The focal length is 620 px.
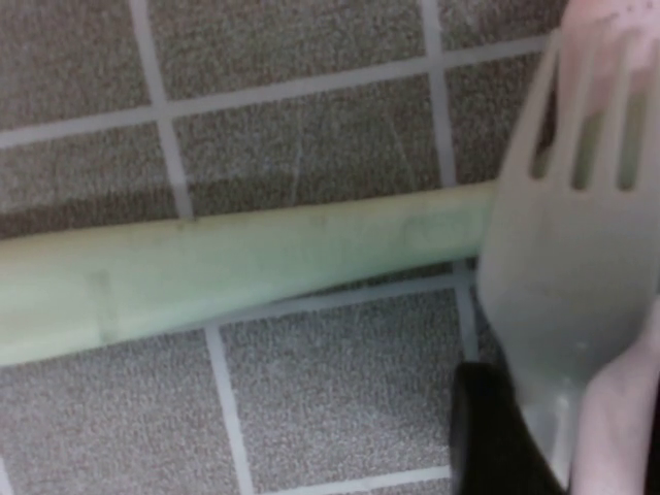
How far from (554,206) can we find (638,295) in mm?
17

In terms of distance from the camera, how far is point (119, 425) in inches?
4.52

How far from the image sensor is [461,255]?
0.101 meters

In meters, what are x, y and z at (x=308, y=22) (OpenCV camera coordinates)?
(-0.003, -0.038, 0.101)

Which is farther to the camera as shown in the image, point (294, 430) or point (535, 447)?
point (294, 430)

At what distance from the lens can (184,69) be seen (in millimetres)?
103

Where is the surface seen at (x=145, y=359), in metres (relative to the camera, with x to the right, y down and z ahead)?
(-0.033, 0.019, 0.113)

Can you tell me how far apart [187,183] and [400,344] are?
1.84 inches

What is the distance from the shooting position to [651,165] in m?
0.087

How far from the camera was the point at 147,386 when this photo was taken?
0.373ft

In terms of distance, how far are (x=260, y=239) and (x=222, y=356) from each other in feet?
0.089

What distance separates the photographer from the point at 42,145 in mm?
106

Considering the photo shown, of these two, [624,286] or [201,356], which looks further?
[201,356]

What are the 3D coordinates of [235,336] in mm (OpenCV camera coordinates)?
(-16, 15, 112)

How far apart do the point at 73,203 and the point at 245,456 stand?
0.055 metres

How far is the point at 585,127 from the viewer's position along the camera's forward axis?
0.091 m

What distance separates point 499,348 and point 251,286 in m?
0.046

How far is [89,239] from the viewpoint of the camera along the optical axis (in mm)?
97

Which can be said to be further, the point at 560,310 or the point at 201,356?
the point at 201,356

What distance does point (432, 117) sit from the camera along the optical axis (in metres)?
0.104

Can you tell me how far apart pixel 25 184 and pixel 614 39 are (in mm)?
97
